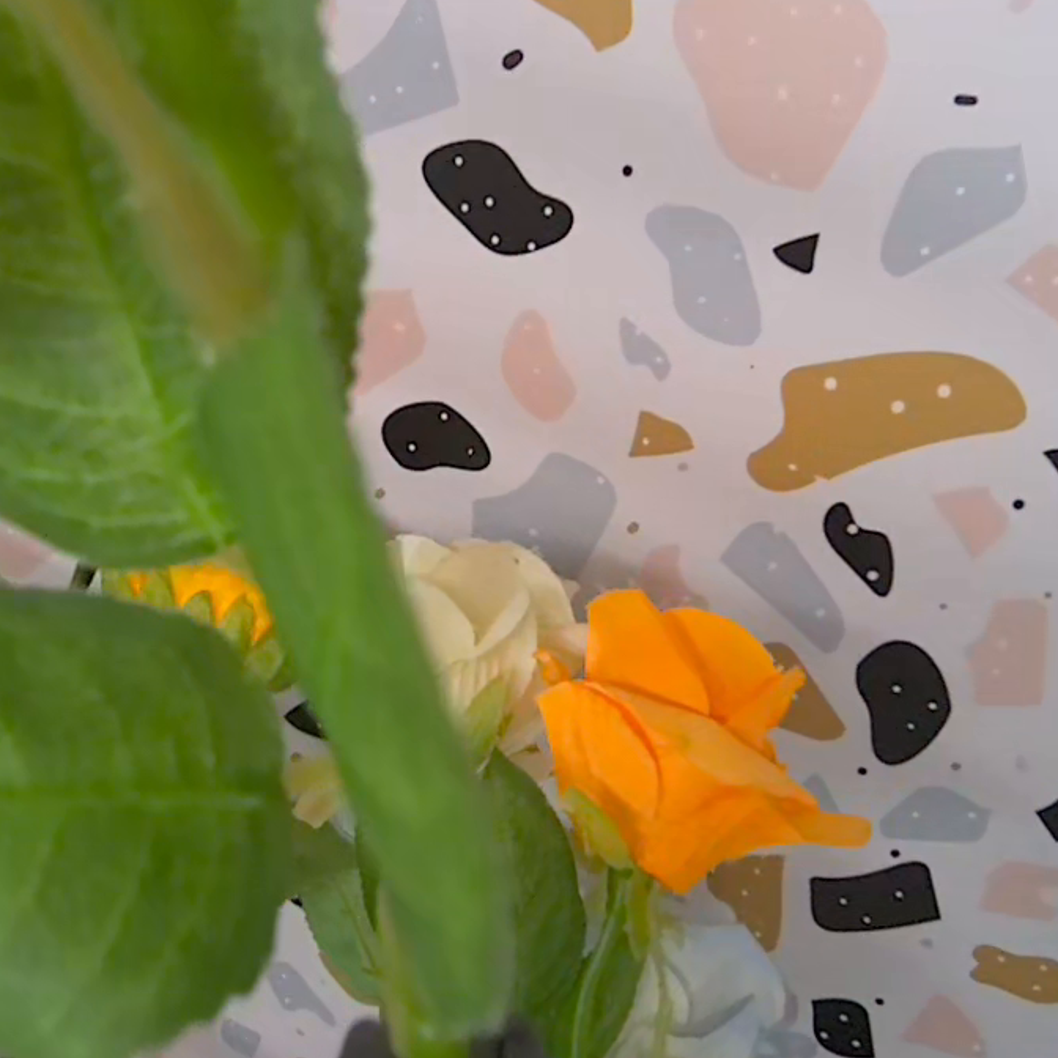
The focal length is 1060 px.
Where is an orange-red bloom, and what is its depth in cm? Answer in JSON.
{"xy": [662, 723], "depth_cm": 22.9}
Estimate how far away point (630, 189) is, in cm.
31.8
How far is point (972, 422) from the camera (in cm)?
30.9
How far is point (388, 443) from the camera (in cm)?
37.7
